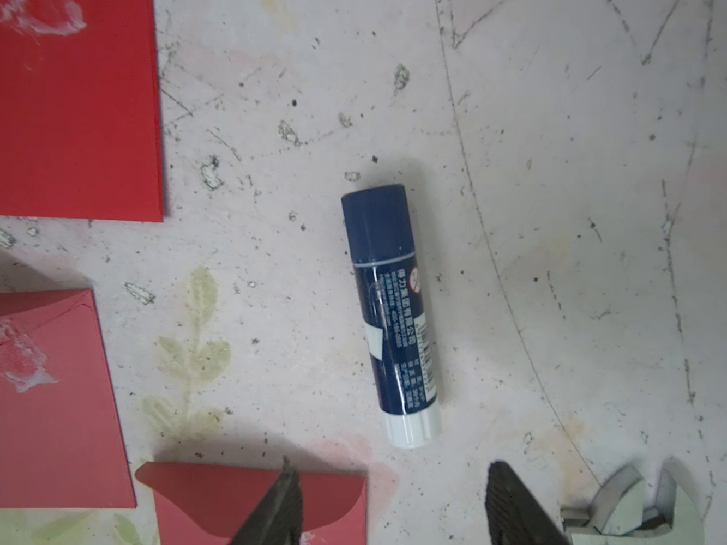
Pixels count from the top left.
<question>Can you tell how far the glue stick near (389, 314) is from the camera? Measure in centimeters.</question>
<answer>Maybe 13.9 centimeters.</answer>
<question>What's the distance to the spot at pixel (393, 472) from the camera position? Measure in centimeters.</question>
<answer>About 17.7 centimeters from the camera.</answer>
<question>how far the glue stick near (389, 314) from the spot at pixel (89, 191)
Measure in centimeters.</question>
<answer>Somewhere around 14.3 centimeters.</answer>
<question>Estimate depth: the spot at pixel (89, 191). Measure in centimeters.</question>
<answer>17.2 centimeters from the camera.</answer>
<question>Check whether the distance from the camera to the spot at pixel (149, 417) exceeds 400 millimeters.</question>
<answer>no</answer>
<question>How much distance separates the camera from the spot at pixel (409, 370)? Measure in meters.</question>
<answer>It's roughly 0.142 meters from the lens.</answer>
